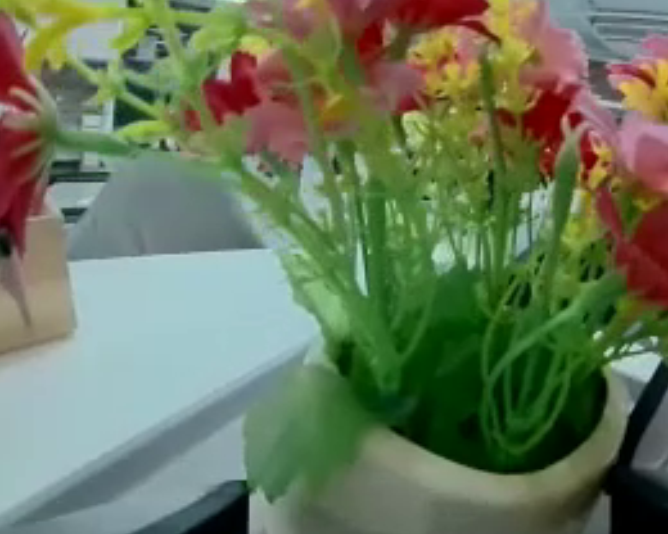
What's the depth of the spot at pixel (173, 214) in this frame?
34.4 in

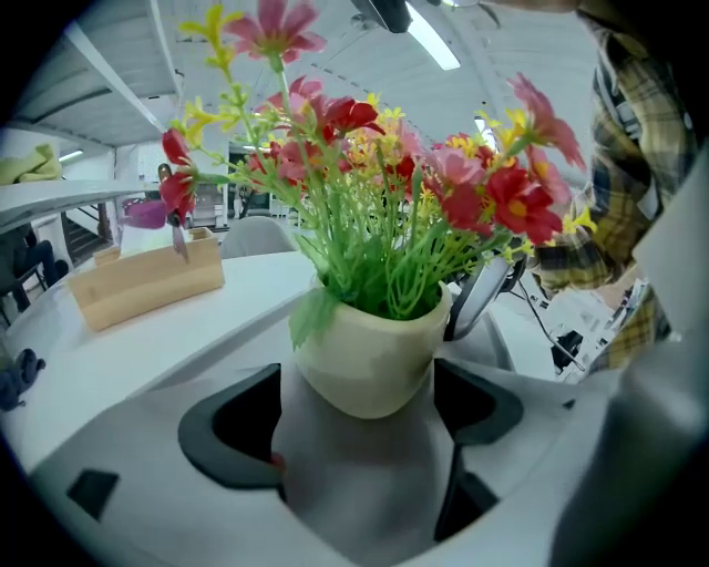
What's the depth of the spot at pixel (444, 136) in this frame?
106.9 in

